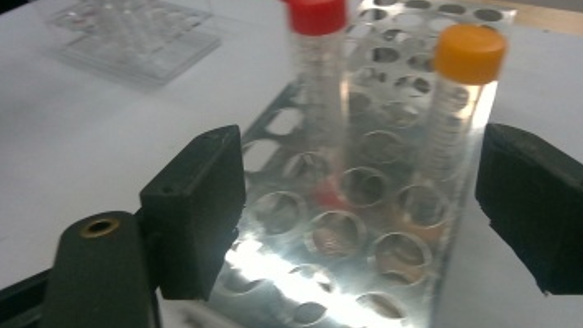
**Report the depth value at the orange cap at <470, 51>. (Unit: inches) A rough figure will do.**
4

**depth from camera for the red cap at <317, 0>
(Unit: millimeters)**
118

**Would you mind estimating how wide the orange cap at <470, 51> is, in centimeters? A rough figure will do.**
2

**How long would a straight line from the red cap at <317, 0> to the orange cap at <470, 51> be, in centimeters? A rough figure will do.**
5

